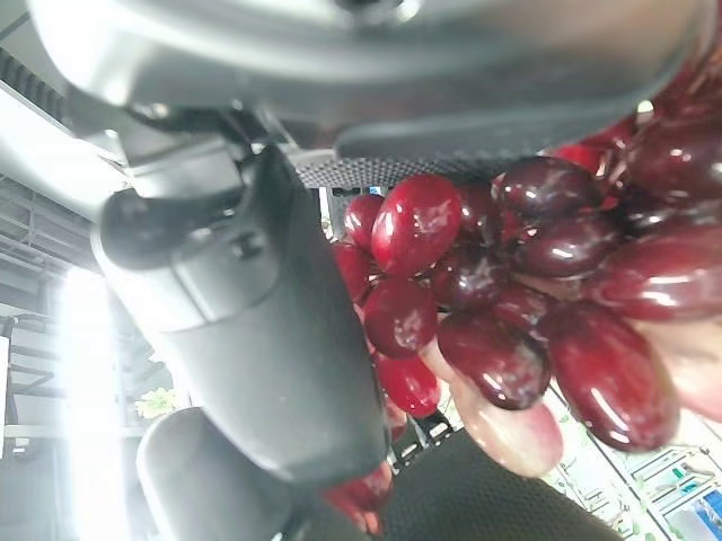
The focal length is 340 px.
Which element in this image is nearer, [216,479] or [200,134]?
[200,134]

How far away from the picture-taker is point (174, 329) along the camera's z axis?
56 mm

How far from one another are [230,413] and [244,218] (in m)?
0.037

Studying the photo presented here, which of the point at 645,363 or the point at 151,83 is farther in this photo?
the point at 645,363

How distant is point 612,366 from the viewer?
0.079 m

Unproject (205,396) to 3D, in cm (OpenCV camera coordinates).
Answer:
(-2.8, 2.2, 6.2)

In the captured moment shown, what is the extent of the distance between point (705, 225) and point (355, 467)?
96mm

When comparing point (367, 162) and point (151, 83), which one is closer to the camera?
point (151, 83)

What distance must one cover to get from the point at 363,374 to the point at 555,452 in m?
0.080

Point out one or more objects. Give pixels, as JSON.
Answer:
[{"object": "grapes", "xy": [508, 282]}]

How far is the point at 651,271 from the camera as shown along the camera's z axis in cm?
7.5

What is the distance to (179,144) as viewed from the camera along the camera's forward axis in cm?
5.3

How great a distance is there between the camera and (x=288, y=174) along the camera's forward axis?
61mm

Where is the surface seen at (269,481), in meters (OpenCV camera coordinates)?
(-0.021, 0.048, 0.080)

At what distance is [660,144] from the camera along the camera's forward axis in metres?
0.081

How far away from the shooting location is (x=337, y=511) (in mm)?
89

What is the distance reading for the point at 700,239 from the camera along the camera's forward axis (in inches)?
2.85
